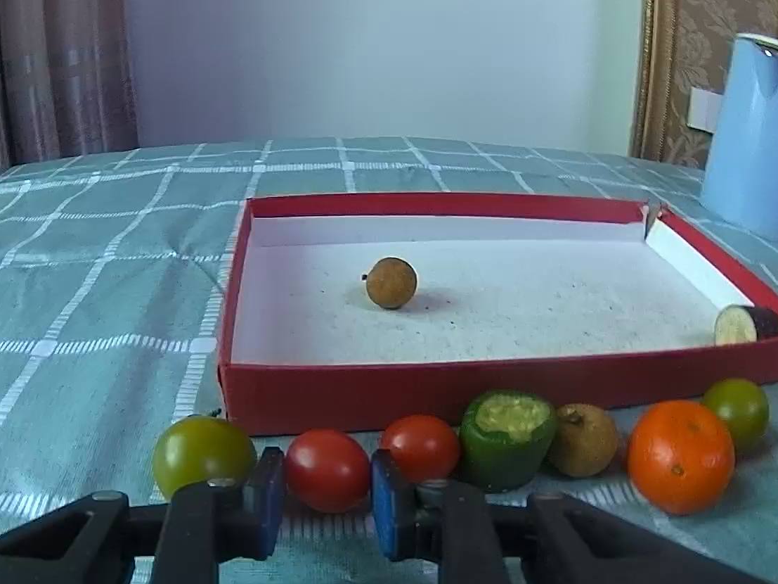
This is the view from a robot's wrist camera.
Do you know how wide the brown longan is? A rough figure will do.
27 millimeters

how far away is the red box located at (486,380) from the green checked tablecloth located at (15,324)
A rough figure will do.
255 millimeters

